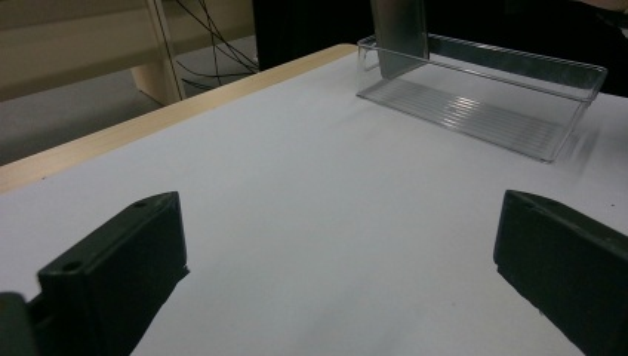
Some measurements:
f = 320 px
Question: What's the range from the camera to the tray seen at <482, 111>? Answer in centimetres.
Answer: 39.4

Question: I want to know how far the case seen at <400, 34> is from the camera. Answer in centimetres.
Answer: 43.0

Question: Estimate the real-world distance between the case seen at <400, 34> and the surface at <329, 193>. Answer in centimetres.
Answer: 26.4

